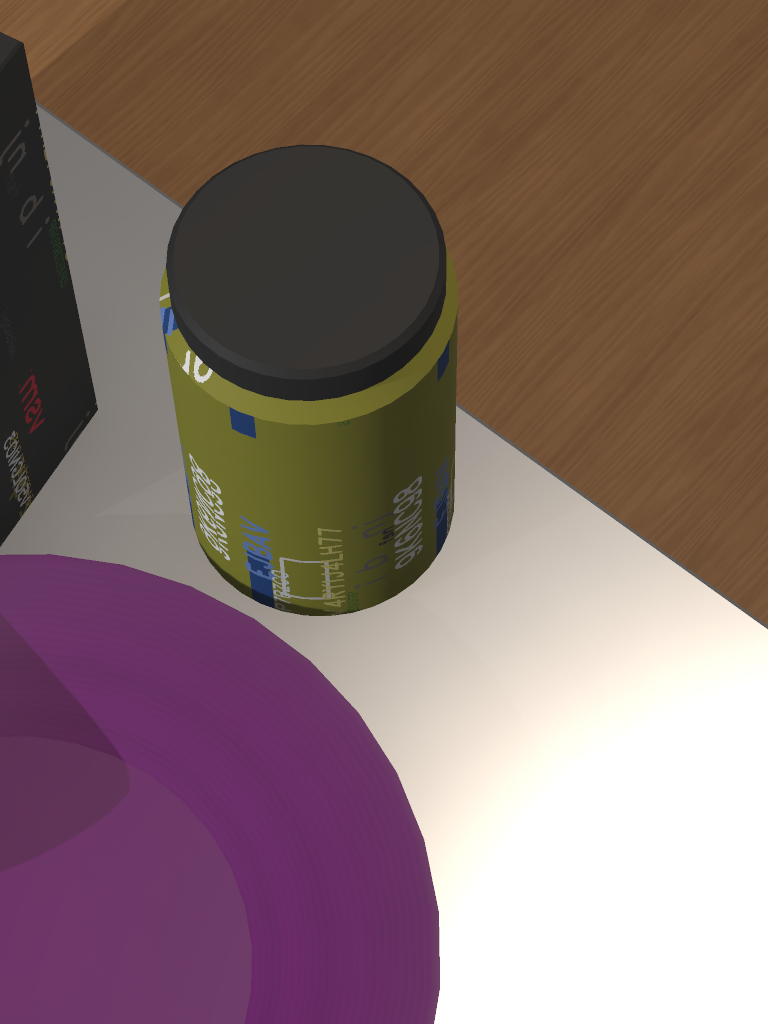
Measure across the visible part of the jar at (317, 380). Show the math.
Real size: about 8.0 cm
Opposite edges: (171, 380), (456, 380)
Size in pixels = 456 - 171 = 285 px
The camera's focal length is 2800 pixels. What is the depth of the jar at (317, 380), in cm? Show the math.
Depth = focal length * real size / size in pixels = 2800 * 8.0 / 285 = 78.6 cm
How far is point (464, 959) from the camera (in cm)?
80.3
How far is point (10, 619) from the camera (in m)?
0.84
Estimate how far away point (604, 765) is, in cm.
83.1
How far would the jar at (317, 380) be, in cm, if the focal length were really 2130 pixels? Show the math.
Depth = focal length * real size / size in pixels = 2130 * 8.0 / 285 = 59.8 cm
